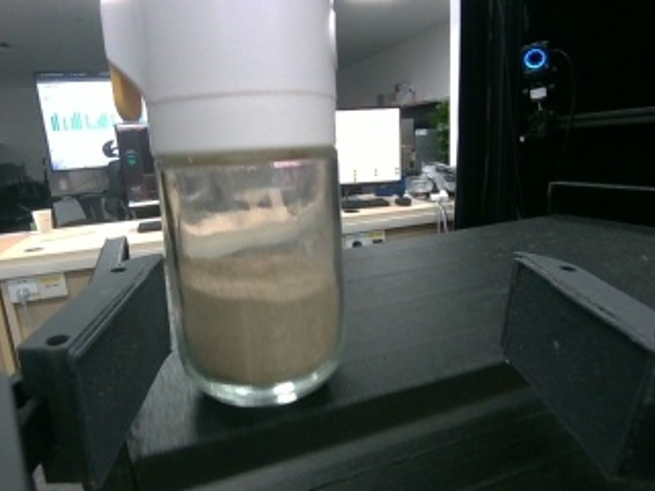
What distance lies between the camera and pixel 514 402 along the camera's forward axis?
6.51 inches

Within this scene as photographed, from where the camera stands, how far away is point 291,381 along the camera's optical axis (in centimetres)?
14.4

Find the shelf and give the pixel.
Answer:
(437, 320)

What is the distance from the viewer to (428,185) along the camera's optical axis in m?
1.933

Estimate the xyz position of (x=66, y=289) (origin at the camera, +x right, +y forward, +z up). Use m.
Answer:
(-0.847, 1.388, -0.143)

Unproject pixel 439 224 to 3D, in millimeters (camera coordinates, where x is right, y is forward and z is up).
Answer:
(406, 1656, 79)

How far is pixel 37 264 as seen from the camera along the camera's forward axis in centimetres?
135.3

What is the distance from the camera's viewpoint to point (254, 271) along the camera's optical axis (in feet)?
0.447

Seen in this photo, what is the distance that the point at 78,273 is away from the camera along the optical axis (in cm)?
138.8

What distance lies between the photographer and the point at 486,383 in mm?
165

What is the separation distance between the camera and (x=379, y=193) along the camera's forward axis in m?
2.004

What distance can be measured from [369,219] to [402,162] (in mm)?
509
